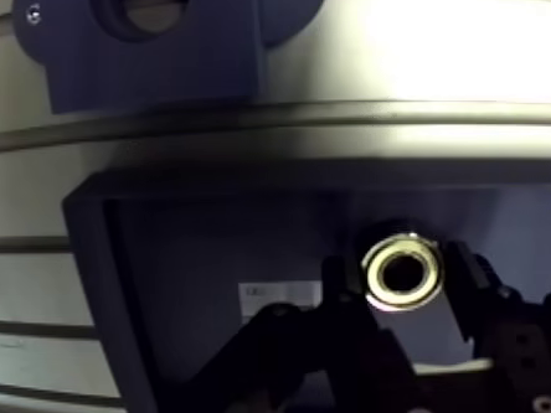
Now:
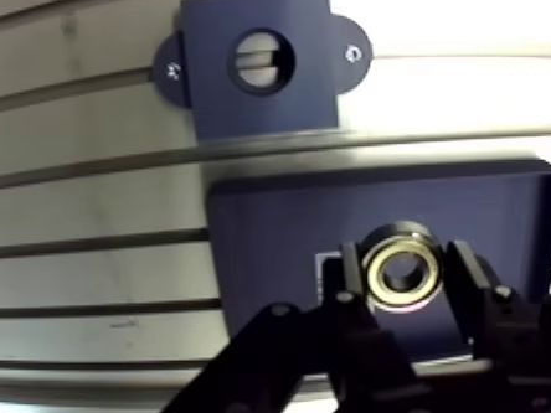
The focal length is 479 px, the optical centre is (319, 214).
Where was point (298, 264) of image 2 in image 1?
[215, 297]
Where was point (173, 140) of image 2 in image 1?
[43, 113]
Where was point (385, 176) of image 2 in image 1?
[341, 176]
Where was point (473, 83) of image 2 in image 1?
[494, 36]
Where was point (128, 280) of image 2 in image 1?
[10, 295]
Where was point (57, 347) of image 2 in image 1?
out of view
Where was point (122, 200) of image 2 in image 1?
out of view
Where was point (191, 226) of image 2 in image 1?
hidden
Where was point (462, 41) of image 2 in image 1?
out of view
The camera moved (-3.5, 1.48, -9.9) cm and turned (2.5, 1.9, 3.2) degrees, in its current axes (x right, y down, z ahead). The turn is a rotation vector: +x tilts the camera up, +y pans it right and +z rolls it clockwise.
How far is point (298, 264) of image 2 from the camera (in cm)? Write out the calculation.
In image 1: (215, 297)
Lens distortion: small
Without the rotation = (215, 297) rotated by (-2.5, -1.9, -3.2) degrees = (203, 326)
Disparity in x = 203 - 298 = -95 px
Pixels from centre = 203 - 319 = -116 px
Depth = (focal length * move right - pixels from centre * move ahead) / disparity = (479 * (-3.5) - (-116) * (-9.9)) / (-95) = (-1676.5 - 1148.4) / (-95) = -2824.9 / (-95) = 29.7 cm
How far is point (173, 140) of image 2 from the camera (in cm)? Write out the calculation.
In image 1: (43, 113)
Lens distortion: too large to triangulate
Estimated depth ~ 26.3 cm
